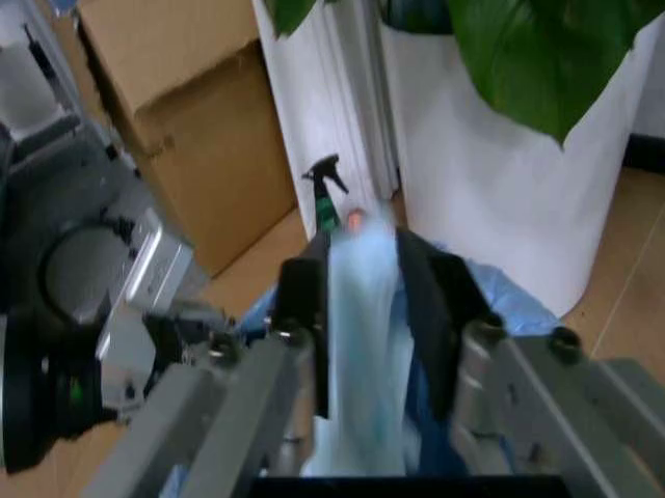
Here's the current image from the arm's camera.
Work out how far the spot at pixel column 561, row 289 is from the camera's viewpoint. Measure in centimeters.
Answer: About 59.0 cm
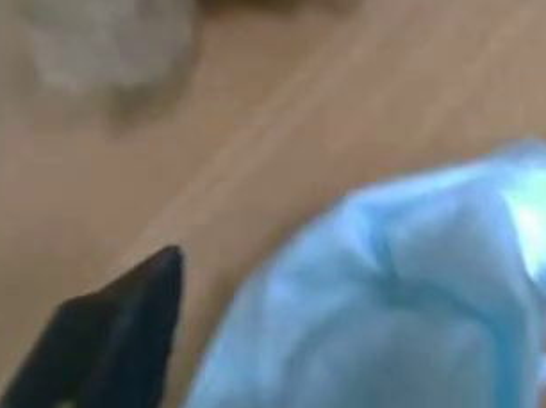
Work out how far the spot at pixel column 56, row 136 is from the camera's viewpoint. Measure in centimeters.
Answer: About 26.1 cm
